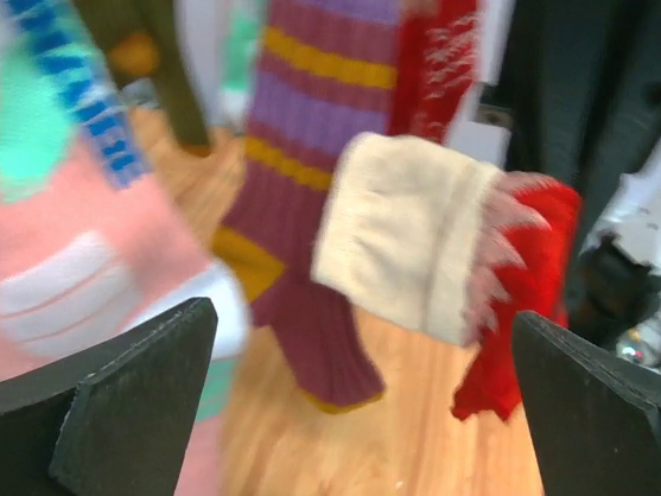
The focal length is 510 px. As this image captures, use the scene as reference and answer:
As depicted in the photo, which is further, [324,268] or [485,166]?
[324,268]

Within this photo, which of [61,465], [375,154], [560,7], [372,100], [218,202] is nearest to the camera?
[61,465]

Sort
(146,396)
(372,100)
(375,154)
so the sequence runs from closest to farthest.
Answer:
(146,396) → (375,154) → (372,100)

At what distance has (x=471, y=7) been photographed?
12.94 inches

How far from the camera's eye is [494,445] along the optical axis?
1.653ft

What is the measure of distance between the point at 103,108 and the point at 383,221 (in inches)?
4.31

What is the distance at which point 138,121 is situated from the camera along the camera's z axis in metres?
0.850

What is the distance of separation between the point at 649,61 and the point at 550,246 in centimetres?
6.4

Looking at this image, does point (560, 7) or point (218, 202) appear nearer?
point (560, 7)

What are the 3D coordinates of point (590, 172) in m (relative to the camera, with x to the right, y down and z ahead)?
(0.087, -0.025, 0.165)

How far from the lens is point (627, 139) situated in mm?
160

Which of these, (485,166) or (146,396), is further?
(485,166)

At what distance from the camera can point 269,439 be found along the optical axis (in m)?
0.489

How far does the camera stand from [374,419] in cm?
51.3

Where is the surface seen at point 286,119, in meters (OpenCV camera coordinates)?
(-0.022, -0.067, 0.270)

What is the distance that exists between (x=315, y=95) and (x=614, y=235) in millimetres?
411

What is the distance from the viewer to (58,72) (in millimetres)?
142

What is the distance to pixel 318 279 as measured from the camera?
227 millimetres

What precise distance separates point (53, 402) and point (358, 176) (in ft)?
0.514

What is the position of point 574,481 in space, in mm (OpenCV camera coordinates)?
(49, 47, 99)

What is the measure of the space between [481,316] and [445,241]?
0.101 feet

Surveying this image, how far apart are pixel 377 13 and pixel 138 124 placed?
0.699 m

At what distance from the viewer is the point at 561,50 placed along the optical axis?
0.158 m
